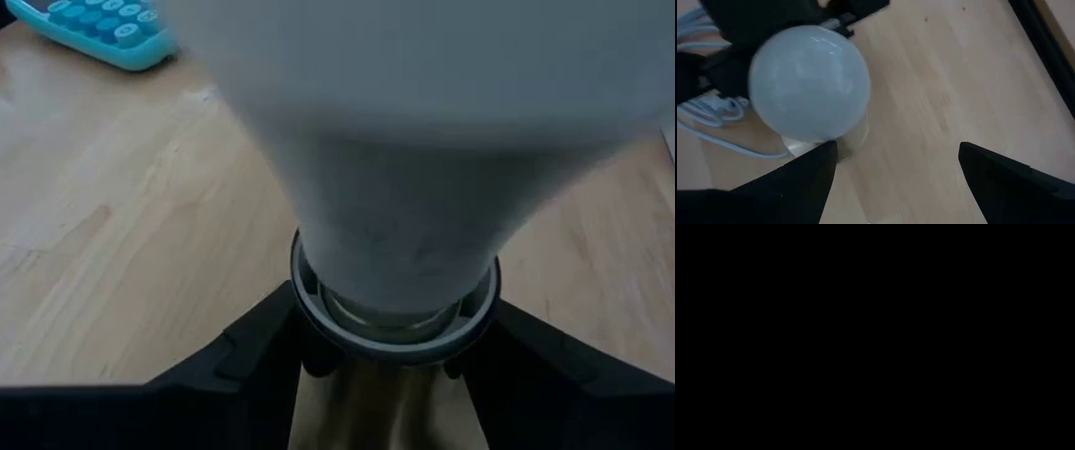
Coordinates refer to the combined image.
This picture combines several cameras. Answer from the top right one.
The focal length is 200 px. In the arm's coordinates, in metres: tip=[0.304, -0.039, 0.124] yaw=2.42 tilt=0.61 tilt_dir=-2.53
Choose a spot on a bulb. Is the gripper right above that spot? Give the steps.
Bulb: pixel (807, 83)
Spot straight below the gripper: (868, 155)
Error right in the image ≈ -0.044 m
Error up in the image ≈ 0.025 m
Image right, in the arm's axes = (cos(yaw), sin(yaw)) = (cos(2.42), sin(2.42)) = (-0.751, 0.661)
Image up, in the arm's axes = (-sin(yaw), cos(yaw)) = (-0.661, -0.751)
Move = error right × image right + error up × image up = -0.044 × (-0.751, 0.661) + 0.025 × (-0.661, -0.751) = (0.017, -0.048) m
Target = tip + move = (0.304, -0.039) + (0.017, -0.048) = (0.321, -0.087) m
Length of the move = √(0.017² + (-0.048)²) = 0.051 m
Lined up (within 0.02 m)? 0.051 ≥ 0.02, so no
